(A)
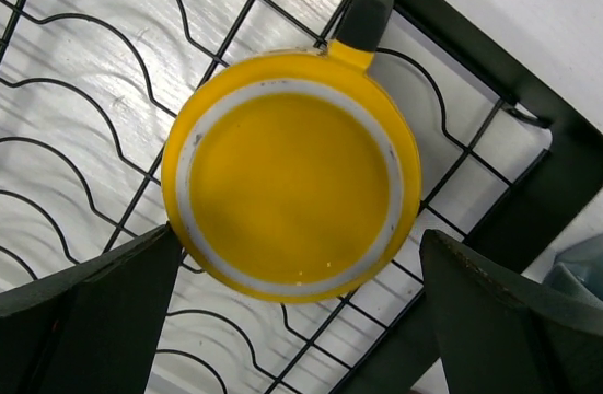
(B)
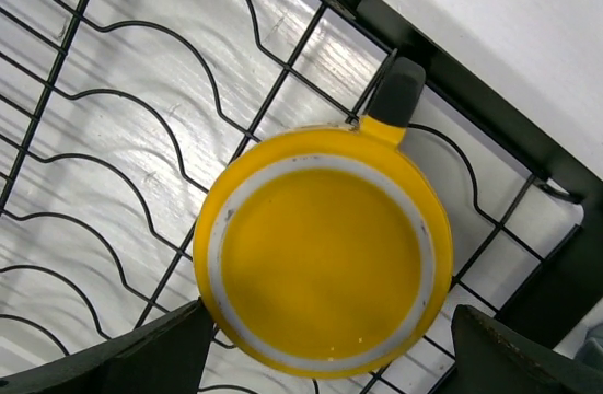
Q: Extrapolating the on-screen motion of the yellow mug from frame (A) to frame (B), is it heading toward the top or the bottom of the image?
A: the bottom
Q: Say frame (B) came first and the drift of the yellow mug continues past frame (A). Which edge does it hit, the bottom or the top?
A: the top
